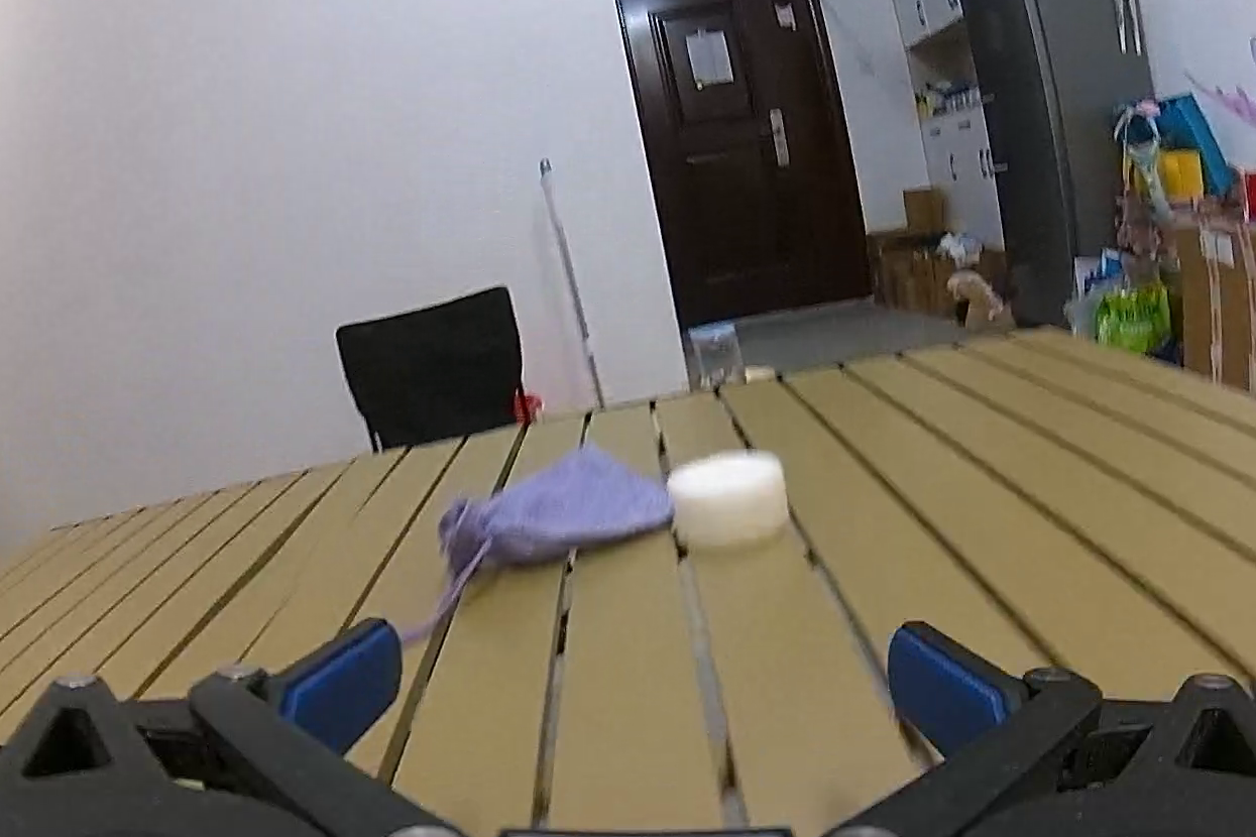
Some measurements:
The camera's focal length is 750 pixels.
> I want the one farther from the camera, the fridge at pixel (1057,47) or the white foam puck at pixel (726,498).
The fridge
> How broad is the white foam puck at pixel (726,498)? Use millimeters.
56 mm
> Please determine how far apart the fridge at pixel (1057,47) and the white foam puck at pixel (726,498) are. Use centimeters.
259.7 cm
